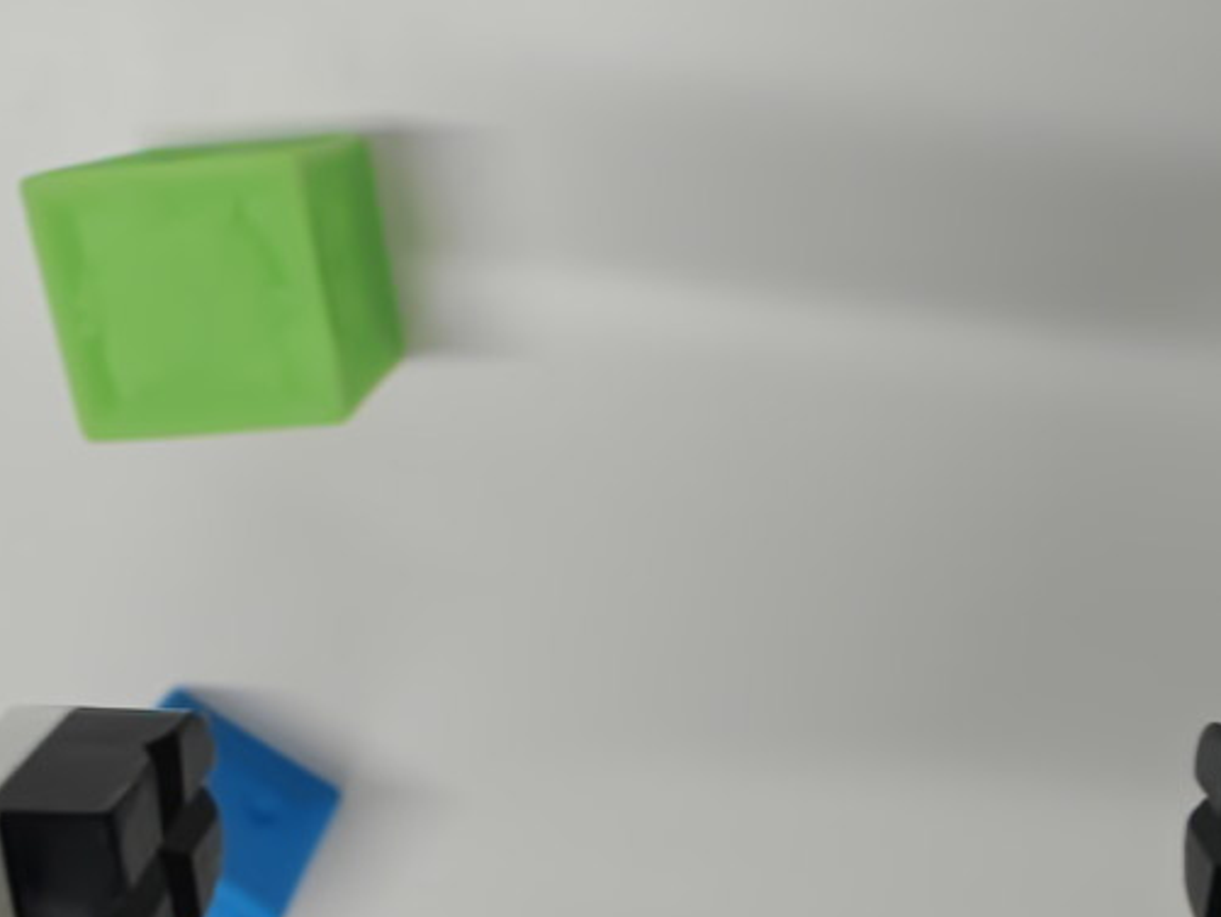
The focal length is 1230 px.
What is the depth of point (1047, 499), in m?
0.315
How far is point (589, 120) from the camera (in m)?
0.287
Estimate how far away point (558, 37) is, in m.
0.281
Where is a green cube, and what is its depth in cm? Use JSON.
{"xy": [220, 293], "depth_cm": 24.6}
